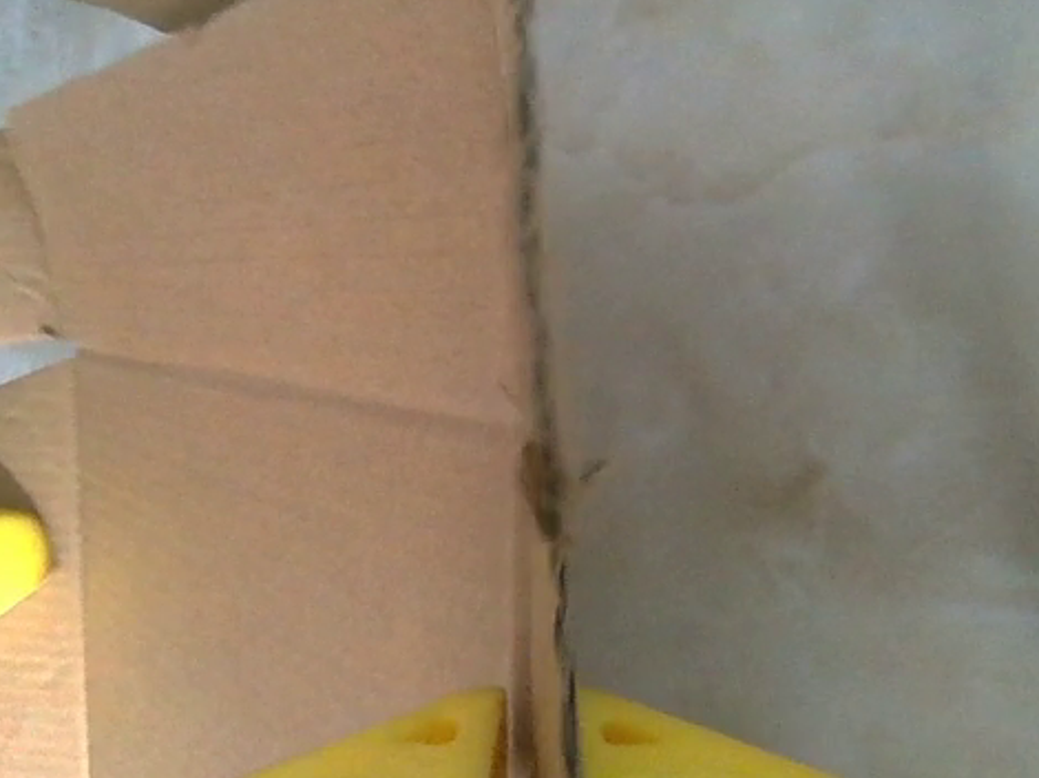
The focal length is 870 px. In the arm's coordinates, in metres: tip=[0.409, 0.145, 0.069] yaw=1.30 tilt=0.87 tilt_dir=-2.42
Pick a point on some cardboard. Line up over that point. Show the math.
Cardboard: pixel (268, 217)
Where the gripper would land: (792, 626)
Error right in the picture ≈ -0.068 m
Error up in the picture ≈ 0.065 m
Picture right, in the arm's axes = (cos(yaw), sin(yaw)) = (cos(1.30), sin(1.30)) = (0.267, 0.964)
Picture up, in the arm's axes = (-sin(yaw), cos(yaw)) = (-0.964, 0.267)
Move = error right * picture right + error up * picture up = -0.068 * (0.267, 0.964) + 0.065 * (-0.964, 0.267) = (-0.081, -0.048) m
New position = tip + move = (0.409, 0.145) + (-0.081, -0.048) = (0.328, 0.097) m
Length of the move = sqrt((-0.081)^2 + (-0.048)^2) = 0.094 m
Lined up to begin with (within 0.02 m)? 0.094 >= 0.02, so no
